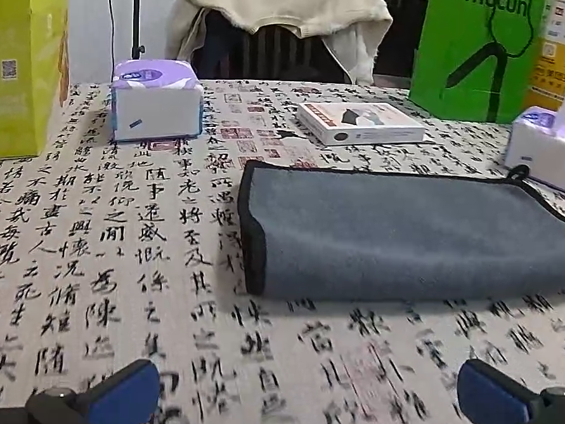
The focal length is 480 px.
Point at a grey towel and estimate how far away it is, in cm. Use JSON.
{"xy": [414, 231], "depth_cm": 34.8}
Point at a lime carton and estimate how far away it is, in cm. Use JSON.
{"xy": [27, 69], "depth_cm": 37.8}
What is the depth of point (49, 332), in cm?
23.9
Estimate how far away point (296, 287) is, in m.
0.278
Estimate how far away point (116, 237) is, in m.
0.325
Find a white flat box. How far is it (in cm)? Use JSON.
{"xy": [360, 123], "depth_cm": 53.0}
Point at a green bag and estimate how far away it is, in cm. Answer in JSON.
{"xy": [480, 37], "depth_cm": 62.2}
